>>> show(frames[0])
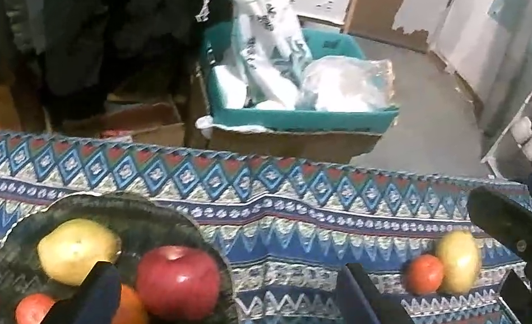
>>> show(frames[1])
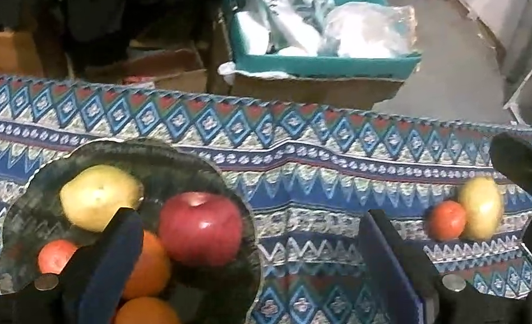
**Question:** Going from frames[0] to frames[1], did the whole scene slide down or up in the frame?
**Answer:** up

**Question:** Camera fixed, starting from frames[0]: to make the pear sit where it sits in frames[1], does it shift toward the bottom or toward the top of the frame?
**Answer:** toward the top

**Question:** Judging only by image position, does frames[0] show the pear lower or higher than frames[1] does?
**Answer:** lower

